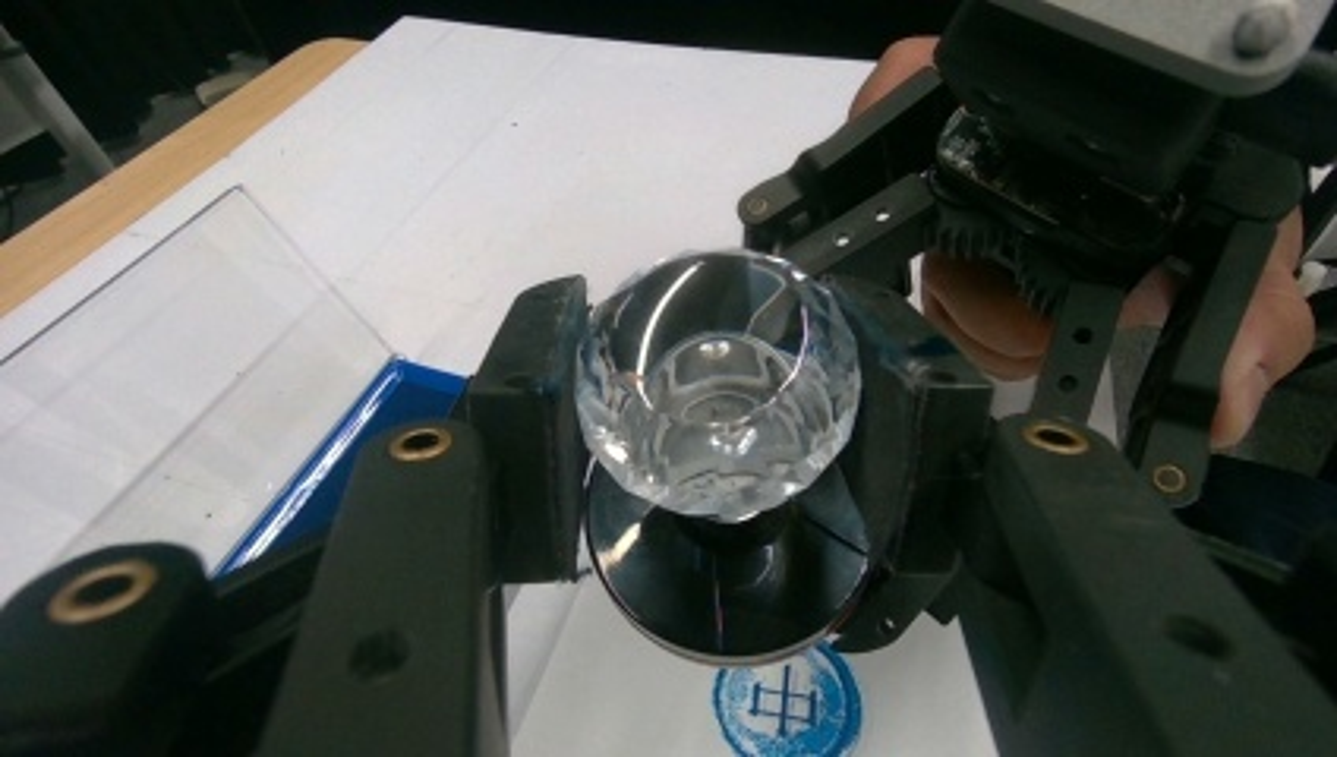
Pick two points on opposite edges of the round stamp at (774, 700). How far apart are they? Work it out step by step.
Real size: about 4.3 cm
Edges: (714, 700), (859, 700)
Size in pixels = 859 - 714 = 145 px
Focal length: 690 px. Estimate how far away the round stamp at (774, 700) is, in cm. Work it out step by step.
Distance from the camera = focal length * real size / size in pixels = 690 * 4.3 / 145 = 20.5 cm
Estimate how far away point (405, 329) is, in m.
0.313
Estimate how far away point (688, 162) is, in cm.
38.9
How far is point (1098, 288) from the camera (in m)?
0.131
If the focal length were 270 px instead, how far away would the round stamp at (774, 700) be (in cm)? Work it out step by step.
Distance from the camera = focal length * real size / size in pixels = 270 * 4.3 / 145 = 8.0 cm
